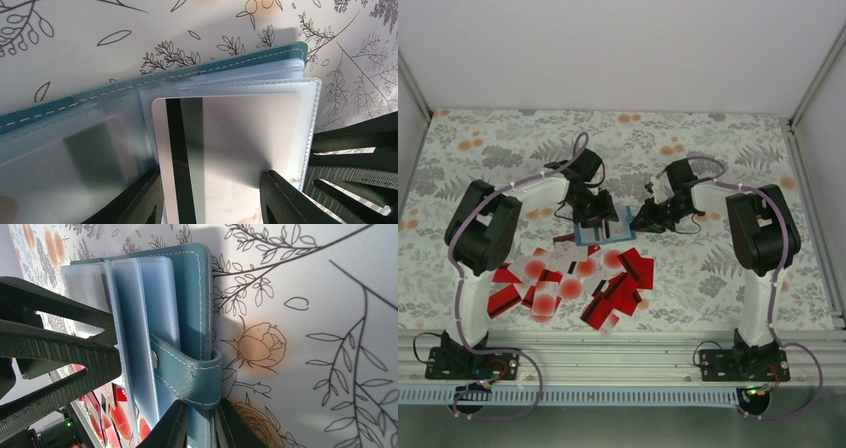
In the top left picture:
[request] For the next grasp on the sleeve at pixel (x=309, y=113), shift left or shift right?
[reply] right
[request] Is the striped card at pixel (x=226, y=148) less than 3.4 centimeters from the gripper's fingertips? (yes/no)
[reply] Yes.
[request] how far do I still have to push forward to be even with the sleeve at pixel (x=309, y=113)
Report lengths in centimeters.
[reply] 0.6
